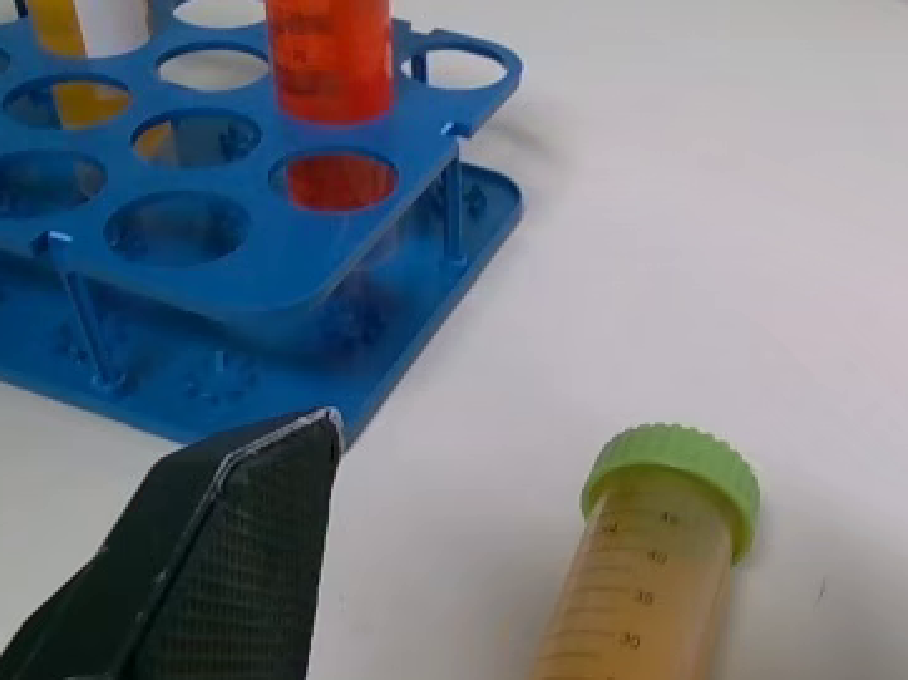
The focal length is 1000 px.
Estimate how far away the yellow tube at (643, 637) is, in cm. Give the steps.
Physical span: about 3.0 cm
Edges: (554, 609), (714, 661)
Apparent span = sqrt((714 - 554)^2 + (661 - 609)^2) = 168 px
Distance = focal length * physical span / apparent span = 1000 * 3.0 / 168 = 17.9 cm
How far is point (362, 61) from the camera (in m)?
0.225
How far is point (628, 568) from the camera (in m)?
0.178
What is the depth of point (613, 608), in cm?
17.2
